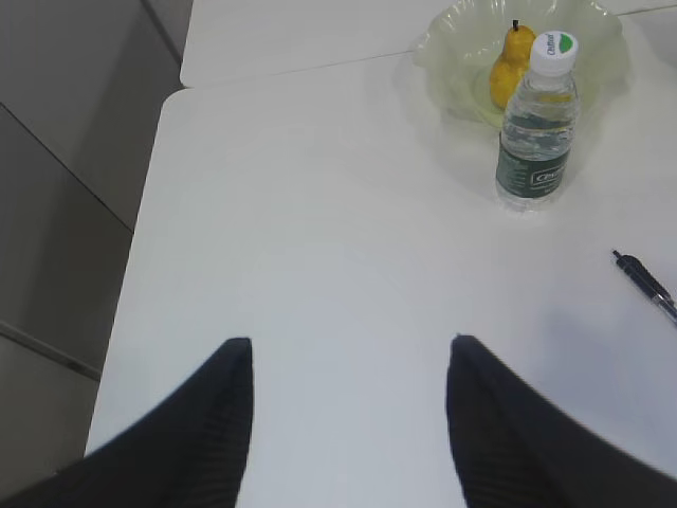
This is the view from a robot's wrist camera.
(1) How far must I push the gripper forward so the fingertips line up with the pen? No need to be exact.
Solution: ~319 mm
(2) How far must I push the gripper forward so the fingertips line up with the bottle? No need to be exact.
Solution: ~320 mm
(3) Do we move right or left to line up with the pen?
Solution: right
